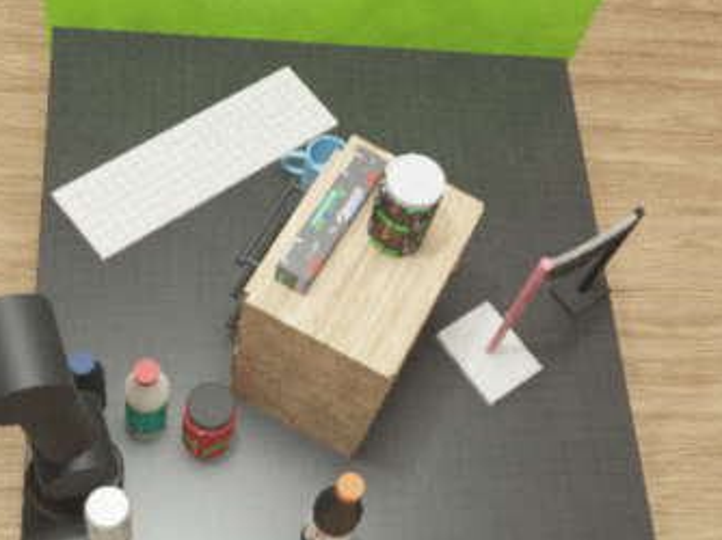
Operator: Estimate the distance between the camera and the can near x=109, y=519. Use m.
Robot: about 1.32 m
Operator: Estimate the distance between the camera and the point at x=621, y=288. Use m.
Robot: about 2.61 m
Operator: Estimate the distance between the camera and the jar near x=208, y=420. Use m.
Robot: about 1.42 m
